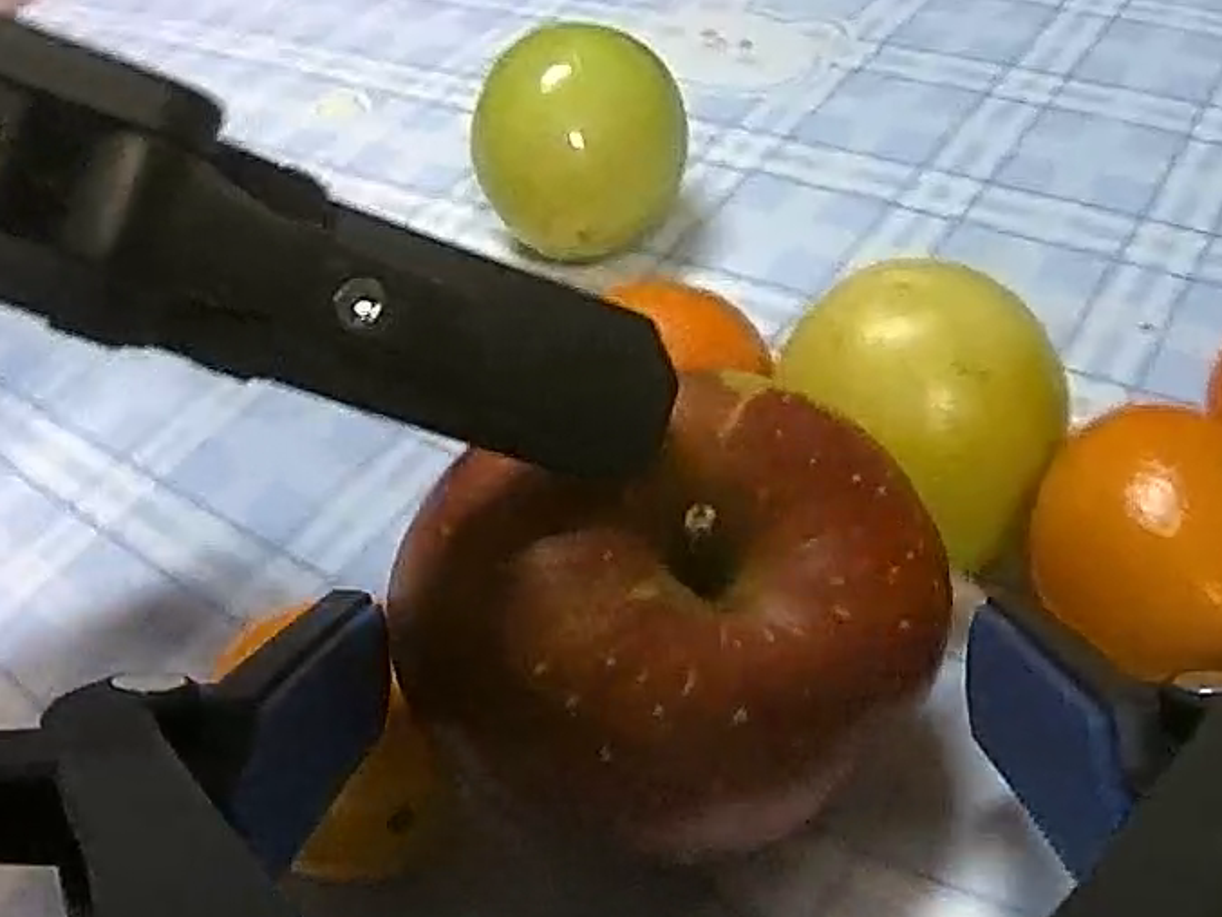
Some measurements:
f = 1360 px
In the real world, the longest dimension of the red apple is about 2 in.
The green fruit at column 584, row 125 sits 10 in from the camera.
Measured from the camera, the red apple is 5 in away.
